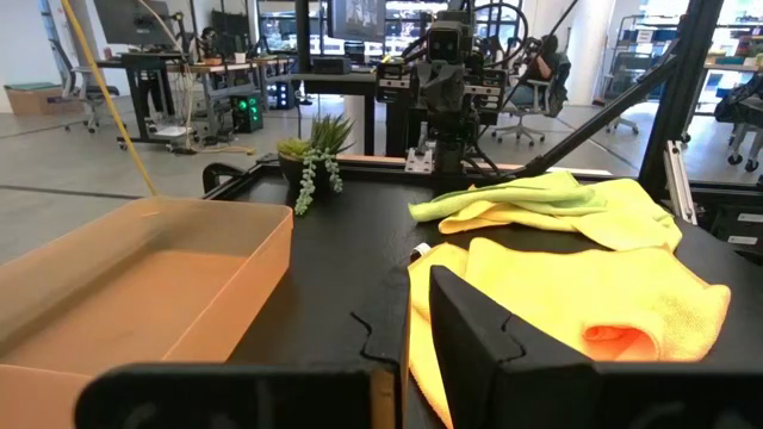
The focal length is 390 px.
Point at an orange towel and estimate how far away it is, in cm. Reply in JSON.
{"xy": [650, 328], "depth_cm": 28.6}
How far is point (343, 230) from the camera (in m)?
0.533
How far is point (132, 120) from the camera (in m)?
4.158
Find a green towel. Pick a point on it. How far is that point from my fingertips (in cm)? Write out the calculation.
Where the fingertips would meet: pixel (420, 286), depth ≈ 11.0 cm
Green towel: pixel (550, 194), depth ≈ 55.5 cm
Forward = object depth - fingertip depth = 55.5 - 11.0 = 44.5 cm
Right of the fingertips ≈ 22.8 cm
Down from the fingertips ≈ -5.4 cm
Distance = sqrt(forward^2 + right^2 + down^2) = sqrt(44.5^2 + 22.8^2 + (-5.4)^2) = 50.3 cm
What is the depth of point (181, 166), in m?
3.454
